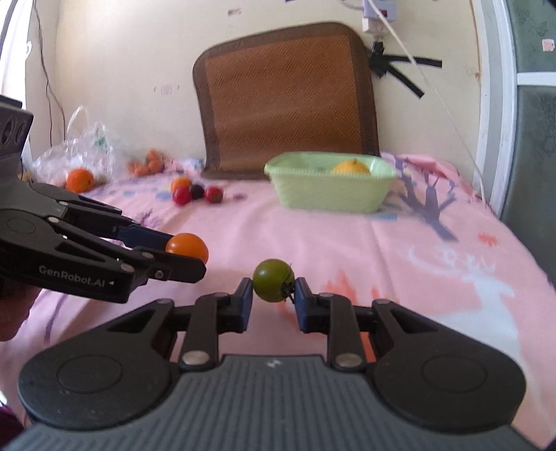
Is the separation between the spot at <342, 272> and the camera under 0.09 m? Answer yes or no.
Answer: no
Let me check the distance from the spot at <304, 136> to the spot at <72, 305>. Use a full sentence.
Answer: The distance separating the spot at <304, 136> and the spot at <72, 305> is roughly 0.492 m.
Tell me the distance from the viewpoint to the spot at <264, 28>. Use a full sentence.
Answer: Judging by eye, the spot at <264, 28> is 0.448 m from the camera.
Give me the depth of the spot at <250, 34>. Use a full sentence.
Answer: In this image, the depth of the spot at <250, 34> is roughly 0.460 m.
